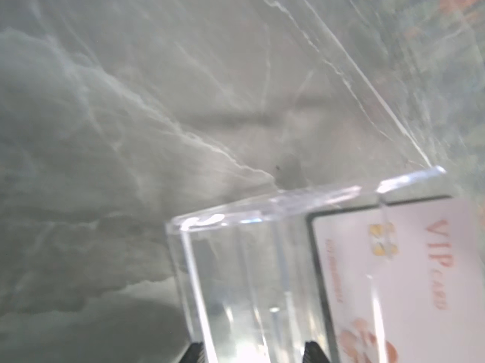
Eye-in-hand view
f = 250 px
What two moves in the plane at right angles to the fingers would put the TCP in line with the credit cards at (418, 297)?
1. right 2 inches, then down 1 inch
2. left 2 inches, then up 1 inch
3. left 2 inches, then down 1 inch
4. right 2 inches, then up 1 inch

4

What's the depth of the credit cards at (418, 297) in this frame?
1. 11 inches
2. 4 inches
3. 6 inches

2

